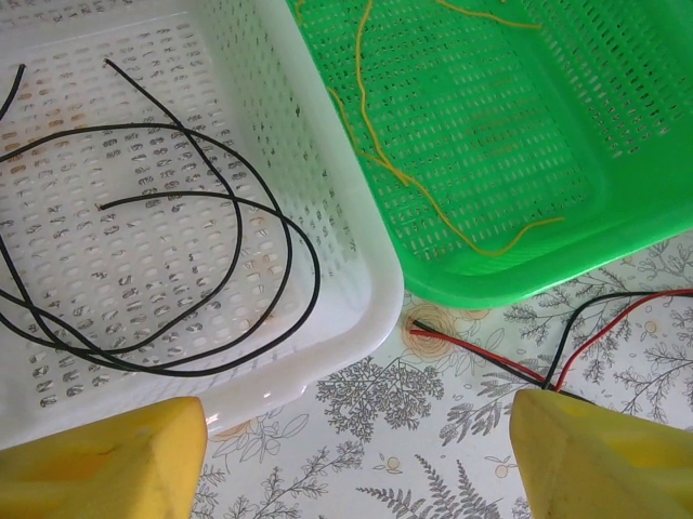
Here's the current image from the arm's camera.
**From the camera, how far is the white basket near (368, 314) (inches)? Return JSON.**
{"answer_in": 7.6}

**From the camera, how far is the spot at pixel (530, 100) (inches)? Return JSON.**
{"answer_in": 14.0}

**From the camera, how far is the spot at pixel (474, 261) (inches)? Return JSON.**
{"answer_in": 12.1}

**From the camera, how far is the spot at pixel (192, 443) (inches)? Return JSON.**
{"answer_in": 3.5}

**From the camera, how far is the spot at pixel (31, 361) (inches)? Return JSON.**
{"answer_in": 10.4}

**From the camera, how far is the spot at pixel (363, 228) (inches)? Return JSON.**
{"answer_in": 8.1}

